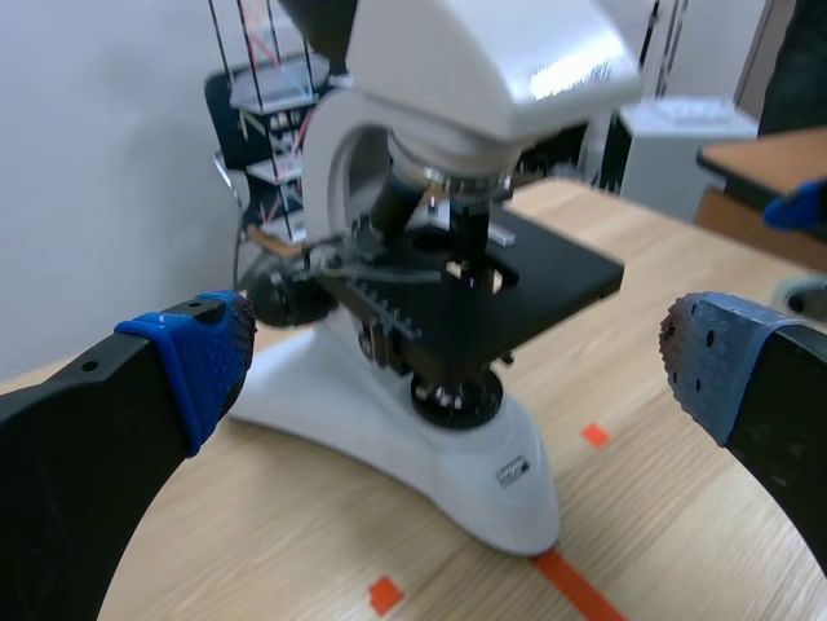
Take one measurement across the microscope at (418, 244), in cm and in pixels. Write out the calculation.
True span ≈ 21.0 cm
Edges: (305, 216), (613, 292)
Span in pixels = √((613 − 305)² + (292 − 216)²) = 317 px
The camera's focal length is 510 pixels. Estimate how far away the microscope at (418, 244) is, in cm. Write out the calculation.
Distance = focal length × true span ÷ span in pixels = 510 × 21.0 ÷ 317 = 33.8 cm
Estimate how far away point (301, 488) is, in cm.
38.6
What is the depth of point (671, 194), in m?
2.03
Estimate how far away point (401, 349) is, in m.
0.25
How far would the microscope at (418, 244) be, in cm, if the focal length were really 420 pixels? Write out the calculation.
Distance = focal length × true span ÷ span in pixels = 420 × 21.0 ÷ 317 = 27.8 cm
